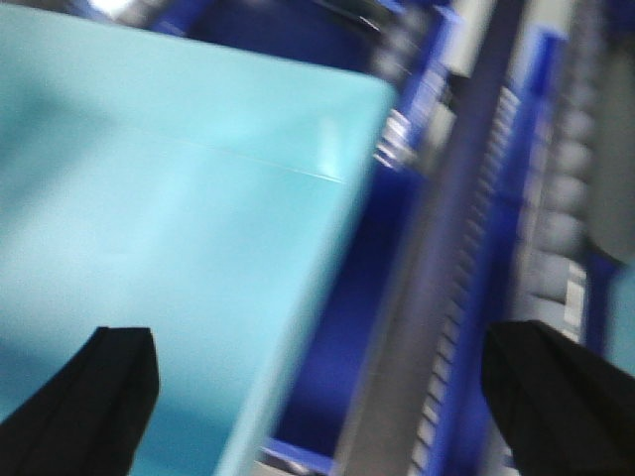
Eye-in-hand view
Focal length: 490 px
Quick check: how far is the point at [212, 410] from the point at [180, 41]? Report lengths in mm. about 220 mm
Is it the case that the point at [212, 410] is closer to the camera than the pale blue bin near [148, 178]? yes
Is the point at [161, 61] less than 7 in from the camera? no
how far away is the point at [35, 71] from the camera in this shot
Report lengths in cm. about 36.5 cm
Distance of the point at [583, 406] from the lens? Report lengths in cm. about 8.2 cm
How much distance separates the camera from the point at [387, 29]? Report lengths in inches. about 19.7 in
